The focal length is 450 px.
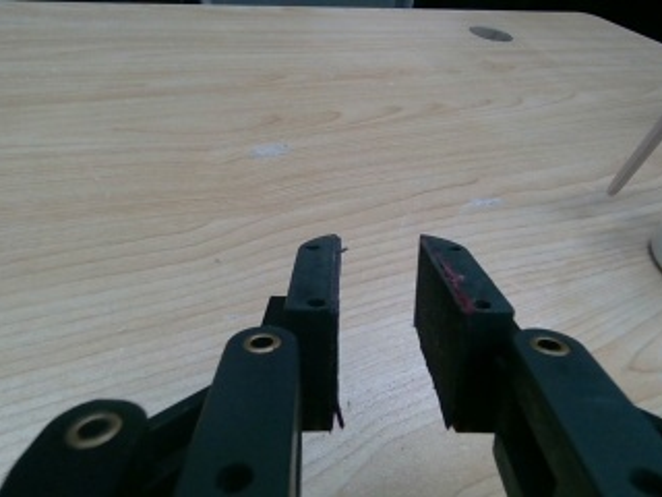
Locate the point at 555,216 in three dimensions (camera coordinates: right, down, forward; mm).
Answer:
(125, -18, 248)

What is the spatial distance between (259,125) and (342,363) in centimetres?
17.4

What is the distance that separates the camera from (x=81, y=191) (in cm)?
21.4

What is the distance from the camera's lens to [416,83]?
0.363m

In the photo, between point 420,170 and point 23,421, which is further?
point 420,170

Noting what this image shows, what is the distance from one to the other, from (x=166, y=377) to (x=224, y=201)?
0.319 feet

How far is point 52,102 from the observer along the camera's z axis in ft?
0.886

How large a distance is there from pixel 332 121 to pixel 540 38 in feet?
1.161

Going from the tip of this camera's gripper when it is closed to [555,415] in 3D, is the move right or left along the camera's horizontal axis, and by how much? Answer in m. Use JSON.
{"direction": "right", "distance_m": 0.017}

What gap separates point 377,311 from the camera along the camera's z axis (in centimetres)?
18.3

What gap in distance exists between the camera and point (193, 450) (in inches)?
2.00

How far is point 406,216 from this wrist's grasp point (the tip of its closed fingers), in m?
0.124

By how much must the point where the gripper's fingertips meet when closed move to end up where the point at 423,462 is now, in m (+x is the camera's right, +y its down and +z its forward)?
(0.018, 0.060, 0.026)

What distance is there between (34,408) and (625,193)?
0.319 meters

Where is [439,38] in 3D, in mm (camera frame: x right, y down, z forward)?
(112, -216, 459)

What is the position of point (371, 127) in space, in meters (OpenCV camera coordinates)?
(0.027, -0.080, 0.298)

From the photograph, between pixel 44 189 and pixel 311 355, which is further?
pixel 44 189

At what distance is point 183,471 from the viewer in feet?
0.159

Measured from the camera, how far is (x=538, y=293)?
7.97 inches

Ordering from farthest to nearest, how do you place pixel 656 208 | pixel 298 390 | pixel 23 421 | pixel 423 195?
pixel 656 208 > pixel 423 195 > pixel 23 421 > pixel 298 390

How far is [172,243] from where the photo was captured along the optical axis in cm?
19.7

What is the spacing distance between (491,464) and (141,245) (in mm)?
159

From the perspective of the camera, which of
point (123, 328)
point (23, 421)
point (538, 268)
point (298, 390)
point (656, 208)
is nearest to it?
point (298, 390)

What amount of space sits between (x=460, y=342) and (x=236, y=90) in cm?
28.4

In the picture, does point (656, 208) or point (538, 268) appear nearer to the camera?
point (538, 268)

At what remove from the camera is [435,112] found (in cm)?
32.6

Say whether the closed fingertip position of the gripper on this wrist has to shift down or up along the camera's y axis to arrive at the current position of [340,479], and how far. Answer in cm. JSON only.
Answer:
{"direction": "down", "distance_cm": 6.1}
